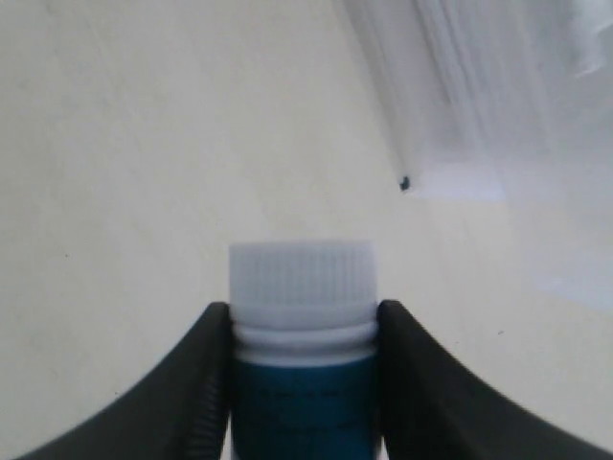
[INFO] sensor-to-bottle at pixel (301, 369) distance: 9.7 centimetres.
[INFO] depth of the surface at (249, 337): 10.1 centimetres.
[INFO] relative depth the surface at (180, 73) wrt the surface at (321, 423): 15.4 centimetres.
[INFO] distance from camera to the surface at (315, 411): 9.6 centimetres.
